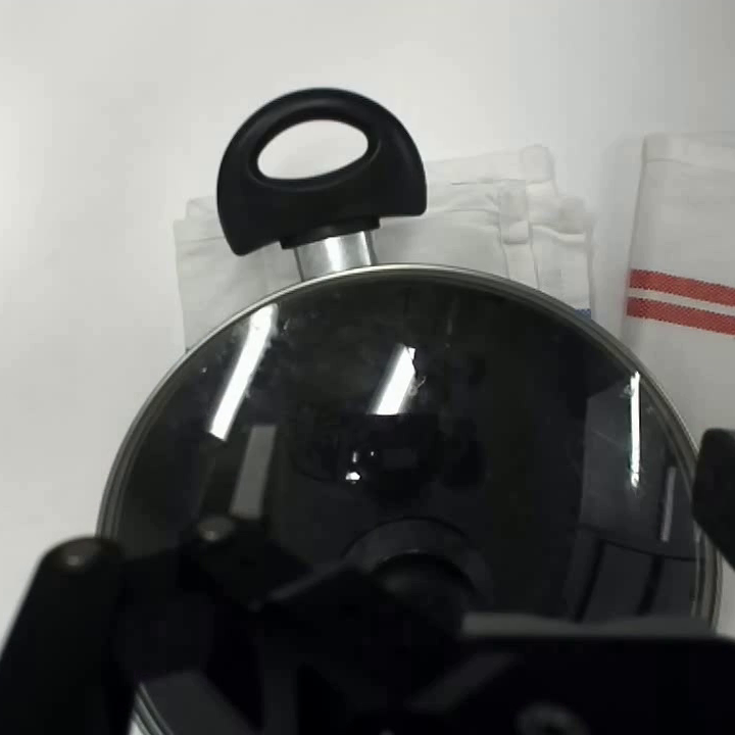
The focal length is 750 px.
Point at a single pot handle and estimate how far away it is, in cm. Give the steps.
Pixel: (327, 205)
Endpoints: (217, 187), (414, 142)
Size in pixels = √((414 − 217)² + (187 − 142)²) = 202 px
True size ≈ 7.9 cm
Distance from the camera = focal length × true size ÷ size in pixels = 750 × 7.9 ÷ 202 = 29.3 cm
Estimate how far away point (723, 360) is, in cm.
39.5
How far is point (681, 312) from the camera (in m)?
0.390
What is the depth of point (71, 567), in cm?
10.3
